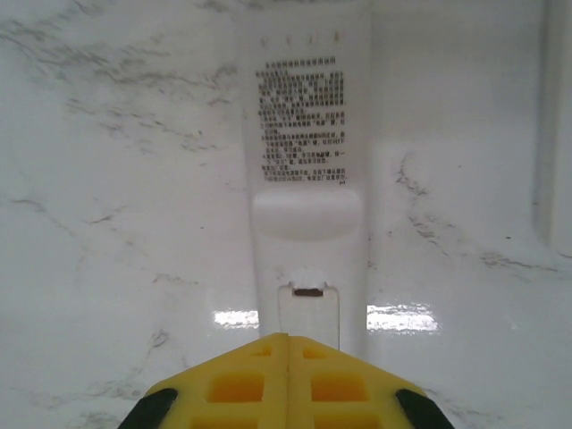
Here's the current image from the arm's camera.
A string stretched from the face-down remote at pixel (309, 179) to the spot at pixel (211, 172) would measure 5.1 centimetres.
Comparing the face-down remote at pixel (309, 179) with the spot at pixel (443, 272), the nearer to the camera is the face-down remote at pixel (309, 179).
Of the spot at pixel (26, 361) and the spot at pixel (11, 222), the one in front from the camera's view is the spot at pixel (11, 222).
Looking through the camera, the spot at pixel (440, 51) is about 13.2 centimetres away.
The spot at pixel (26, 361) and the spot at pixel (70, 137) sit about 14.7 centimetres from each other.
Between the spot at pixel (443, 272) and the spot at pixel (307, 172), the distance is 7.9 centimetres.
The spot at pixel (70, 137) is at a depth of 16.6 centimetres.
